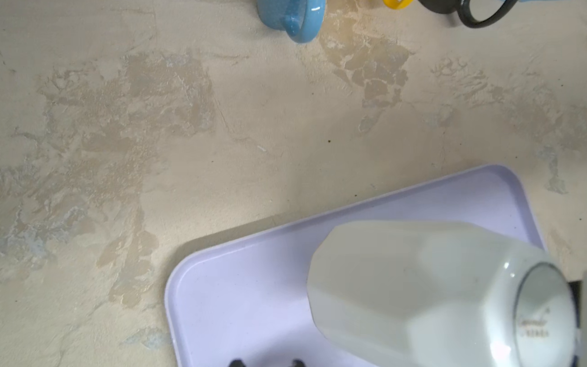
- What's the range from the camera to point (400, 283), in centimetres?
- 13.7 cm.
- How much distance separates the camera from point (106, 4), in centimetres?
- 27.6 cm.
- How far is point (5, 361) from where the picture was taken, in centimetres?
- 19.5 cm.
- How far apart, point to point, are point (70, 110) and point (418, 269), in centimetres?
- 28.1 cm.
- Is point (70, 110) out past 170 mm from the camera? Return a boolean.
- True
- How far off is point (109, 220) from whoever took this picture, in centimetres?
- 23.5 cm.
